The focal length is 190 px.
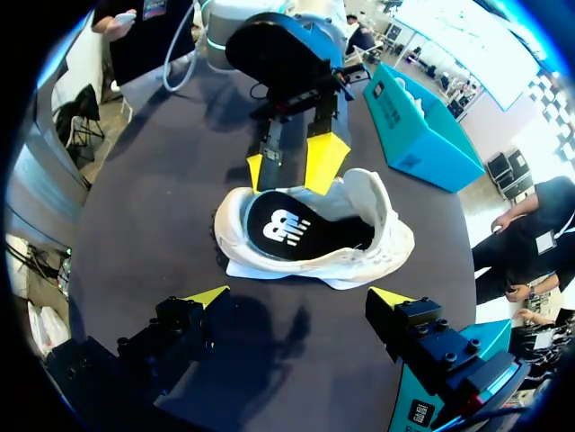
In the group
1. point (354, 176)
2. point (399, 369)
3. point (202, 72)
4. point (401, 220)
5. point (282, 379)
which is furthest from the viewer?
point (202, 72)

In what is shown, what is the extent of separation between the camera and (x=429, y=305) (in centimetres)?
6.4

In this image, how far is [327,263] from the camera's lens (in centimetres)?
16.8

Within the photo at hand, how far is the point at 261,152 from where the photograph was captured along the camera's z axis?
0.17 metres

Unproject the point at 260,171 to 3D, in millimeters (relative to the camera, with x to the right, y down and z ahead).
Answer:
(-36, -46, 167)

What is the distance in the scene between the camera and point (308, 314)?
0.779 feet

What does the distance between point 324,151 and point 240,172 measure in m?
0.20

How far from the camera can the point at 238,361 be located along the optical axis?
189 mm

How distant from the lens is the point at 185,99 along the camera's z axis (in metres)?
0.33

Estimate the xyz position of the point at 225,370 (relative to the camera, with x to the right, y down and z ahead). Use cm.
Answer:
(-9.9, 19.8, 17.9)

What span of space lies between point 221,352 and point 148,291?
0.431ft

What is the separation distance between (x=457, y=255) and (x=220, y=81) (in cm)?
79.0

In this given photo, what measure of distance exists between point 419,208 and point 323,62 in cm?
37.2

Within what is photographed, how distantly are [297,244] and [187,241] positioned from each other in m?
0.16

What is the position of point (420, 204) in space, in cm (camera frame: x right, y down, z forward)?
(28.3, -3.9, 37.8)

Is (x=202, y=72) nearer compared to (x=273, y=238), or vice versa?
(x=273, y=238)

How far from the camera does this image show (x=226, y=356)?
188mm

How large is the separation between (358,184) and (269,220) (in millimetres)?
89

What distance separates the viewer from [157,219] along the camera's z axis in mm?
228

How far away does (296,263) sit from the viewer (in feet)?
0.56

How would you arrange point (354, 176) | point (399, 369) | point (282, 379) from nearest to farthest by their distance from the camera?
1. point (354, 176)
2. point (282, 379)
3. point (399, 369)

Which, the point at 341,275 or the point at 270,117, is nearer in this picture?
the point at 270,117

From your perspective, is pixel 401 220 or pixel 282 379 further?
pixel 401 220
